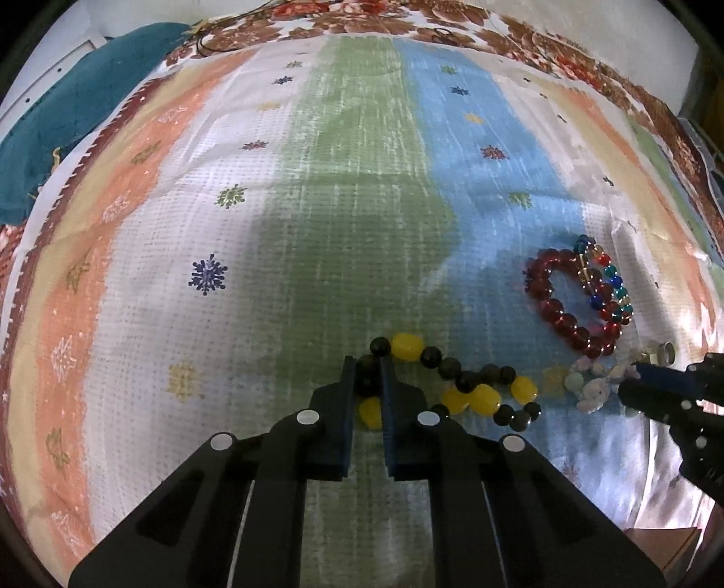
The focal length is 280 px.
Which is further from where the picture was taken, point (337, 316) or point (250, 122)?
point (250, 122)

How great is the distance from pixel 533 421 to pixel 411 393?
0.075 metres

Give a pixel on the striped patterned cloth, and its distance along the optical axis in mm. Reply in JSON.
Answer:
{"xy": [362, 181], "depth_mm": 164}

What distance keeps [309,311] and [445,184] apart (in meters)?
0.118

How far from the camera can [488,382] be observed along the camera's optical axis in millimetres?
116

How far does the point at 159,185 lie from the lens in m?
0.161

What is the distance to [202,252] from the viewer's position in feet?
0.452

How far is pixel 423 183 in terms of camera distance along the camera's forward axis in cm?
16.5

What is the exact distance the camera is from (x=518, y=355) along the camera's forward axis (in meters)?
0.124

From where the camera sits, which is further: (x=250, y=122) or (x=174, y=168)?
(x=250, y=122)

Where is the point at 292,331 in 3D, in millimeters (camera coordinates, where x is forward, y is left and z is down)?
(124, 34, 15)

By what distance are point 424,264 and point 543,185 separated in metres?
0.132

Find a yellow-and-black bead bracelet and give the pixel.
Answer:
(471, 389)

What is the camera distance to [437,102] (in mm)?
214

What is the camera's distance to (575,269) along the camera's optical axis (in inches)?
5.45

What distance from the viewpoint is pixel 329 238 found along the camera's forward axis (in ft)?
0.478

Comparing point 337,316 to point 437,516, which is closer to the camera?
point 437,516

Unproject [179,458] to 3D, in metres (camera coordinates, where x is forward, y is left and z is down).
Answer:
(0.090, 0.086, 0.073)

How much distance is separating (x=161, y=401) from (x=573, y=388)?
0.693 feet

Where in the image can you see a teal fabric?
(59, 127)
